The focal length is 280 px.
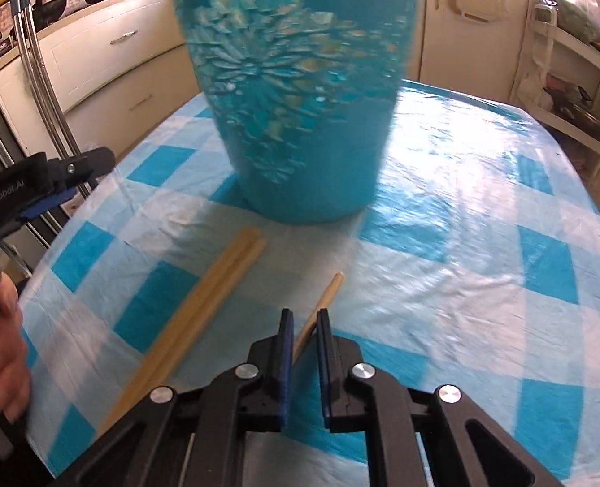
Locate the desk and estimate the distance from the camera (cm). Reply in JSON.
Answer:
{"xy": [462, 265], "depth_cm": 13.9}

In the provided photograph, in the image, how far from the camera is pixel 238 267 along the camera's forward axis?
148 mm

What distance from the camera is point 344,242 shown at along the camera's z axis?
0.517 ft

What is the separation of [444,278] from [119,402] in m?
0.187

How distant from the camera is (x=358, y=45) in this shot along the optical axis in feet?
0.268

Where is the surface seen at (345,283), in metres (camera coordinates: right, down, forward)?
(0.024, 0.021, 0.140)

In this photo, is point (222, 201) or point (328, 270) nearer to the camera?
point (328, 270)

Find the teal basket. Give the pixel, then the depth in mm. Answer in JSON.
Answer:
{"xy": [301, 99], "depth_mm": 100}

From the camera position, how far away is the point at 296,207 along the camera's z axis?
0.156m

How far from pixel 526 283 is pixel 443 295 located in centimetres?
6.3

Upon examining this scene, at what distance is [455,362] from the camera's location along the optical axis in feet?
0.349

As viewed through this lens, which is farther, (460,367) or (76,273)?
(76,273)

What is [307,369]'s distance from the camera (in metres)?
0.114

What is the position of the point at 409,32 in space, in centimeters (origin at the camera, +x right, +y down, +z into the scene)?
(4.7, -9.4, 8.8)

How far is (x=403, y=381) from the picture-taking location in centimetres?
10.5

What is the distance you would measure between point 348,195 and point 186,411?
132mm

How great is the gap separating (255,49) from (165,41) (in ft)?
4.396

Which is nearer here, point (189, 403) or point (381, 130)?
point (189, 403)

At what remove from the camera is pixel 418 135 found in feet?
0.740
